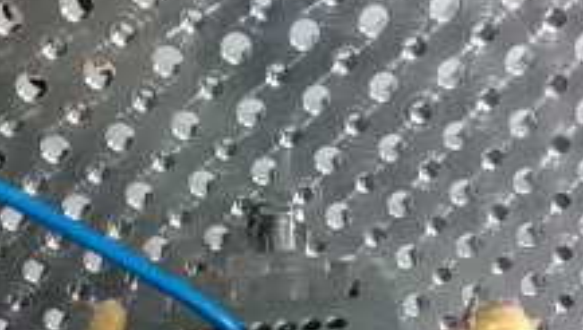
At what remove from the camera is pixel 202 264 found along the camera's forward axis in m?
0.259

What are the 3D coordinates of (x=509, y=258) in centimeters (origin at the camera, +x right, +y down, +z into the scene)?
(7.1, 3.1, 26.1)

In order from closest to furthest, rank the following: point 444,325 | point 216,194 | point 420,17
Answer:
1. point 420,17
2. point 216,194
3. point 444,325

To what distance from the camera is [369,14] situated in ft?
0.740

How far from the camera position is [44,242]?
0.830ft

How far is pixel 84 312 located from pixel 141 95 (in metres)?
0.079

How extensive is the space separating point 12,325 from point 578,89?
0.194 meters

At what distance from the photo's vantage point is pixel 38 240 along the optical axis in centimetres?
25.2

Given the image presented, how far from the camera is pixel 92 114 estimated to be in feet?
0.774

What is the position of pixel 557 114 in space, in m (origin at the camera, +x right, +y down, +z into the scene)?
(0.079, -0.015, 0.240)

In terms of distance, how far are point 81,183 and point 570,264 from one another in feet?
0.517

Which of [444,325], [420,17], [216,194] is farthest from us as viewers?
[444,325]

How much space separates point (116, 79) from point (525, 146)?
0.122 meters

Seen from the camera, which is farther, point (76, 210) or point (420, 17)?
point (76, 210)

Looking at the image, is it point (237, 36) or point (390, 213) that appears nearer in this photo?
point (237, 36)

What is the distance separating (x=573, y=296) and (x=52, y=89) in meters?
0.178

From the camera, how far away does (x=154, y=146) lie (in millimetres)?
241

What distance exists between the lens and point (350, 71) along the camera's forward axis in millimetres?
232

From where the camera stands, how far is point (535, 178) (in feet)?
0.815

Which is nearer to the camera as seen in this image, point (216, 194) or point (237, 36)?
point (237, 36)

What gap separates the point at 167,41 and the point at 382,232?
0.293 ft

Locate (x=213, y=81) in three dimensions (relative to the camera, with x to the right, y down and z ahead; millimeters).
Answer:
(-22, -24, 235)

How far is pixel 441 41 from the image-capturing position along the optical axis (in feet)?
0.752
